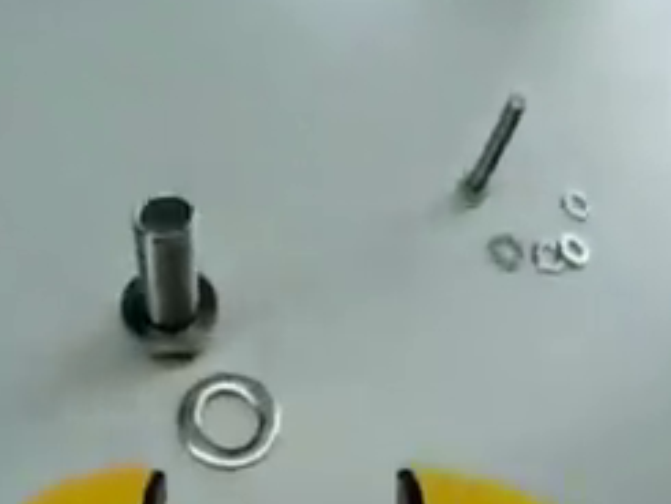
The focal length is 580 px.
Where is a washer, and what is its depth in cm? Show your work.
Location: (225, 384)
Edges: (179, 421), (280, 421)
Size in pixels = 280 − 179 = 101 px
Actual size ≈ 3.6 cm
Depth = focal length × actual size / size in pixels = 580 × 3.6 / 101 = 20.7 cm
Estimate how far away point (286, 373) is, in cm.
21.2
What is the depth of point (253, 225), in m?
0.254
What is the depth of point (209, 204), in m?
0.259
